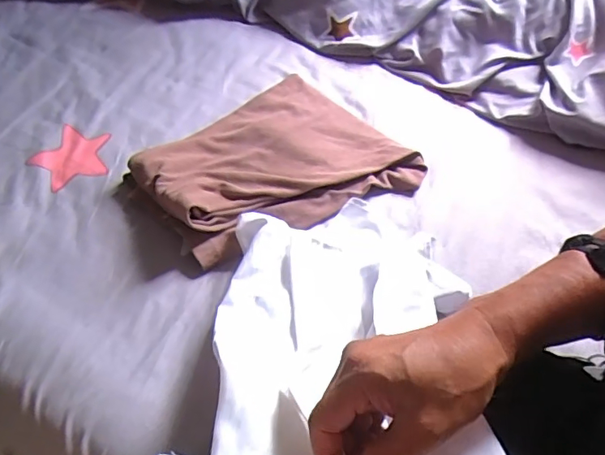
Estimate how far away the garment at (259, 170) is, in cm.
64.5
